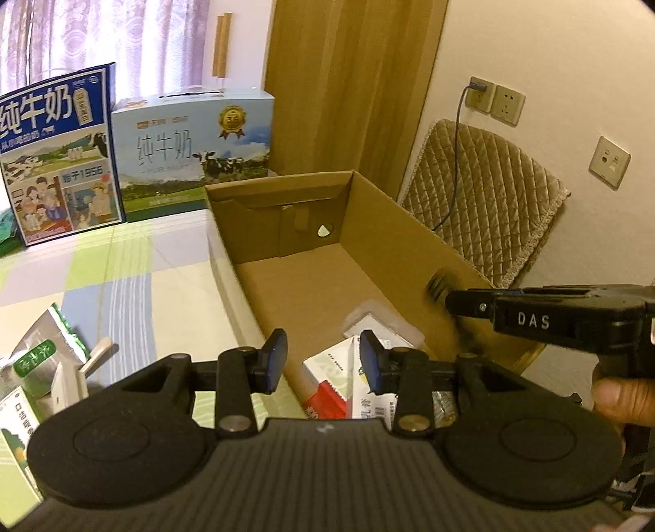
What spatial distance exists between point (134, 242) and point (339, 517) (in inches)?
19.61

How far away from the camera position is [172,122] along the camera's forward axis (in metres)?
0.394

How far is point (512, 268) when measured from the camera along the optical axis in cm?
60.6

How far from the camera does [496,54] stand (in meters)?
0.552

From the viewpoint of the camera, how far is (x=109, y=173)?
0.387 metres

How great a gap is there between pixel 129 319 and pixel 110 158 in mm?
260

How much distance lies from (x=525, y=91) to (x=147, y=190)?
83.2 cm

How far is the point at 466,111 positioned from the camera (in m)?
0.693

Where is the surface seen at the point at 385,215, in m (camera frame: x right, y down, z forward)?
(0.076, -0.059, 0.381)

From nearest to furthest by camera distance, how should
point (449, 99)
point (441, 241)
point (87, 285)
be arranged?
point (441, 241) → point (87, 285) → point (449, 99)

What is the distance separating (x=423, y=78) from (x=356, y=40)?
0.262m

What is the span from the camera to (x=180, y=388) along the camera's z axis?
73mm

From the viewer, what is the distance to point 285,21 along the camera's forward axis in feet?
1.563

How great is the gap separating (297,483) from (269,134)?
0.527 m

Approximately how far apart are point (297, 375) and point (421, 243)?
0.652 feet

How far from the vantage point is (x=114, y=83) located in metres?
0.336

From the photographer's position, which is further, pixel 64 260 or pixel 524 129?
pixel 524 129

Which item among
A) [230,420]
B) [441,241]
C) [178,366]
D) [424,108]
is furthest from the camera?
[424,108]

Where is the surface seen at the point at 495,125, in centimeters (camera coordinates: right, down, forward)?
(42.9, -34.9, 63.4)

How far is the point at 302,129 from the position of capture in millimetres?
668

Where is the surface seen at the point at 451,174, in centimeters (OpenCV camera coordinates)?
(32.4, -22.6, 72.3)

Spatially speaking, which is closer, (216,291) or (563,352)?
(216,291)
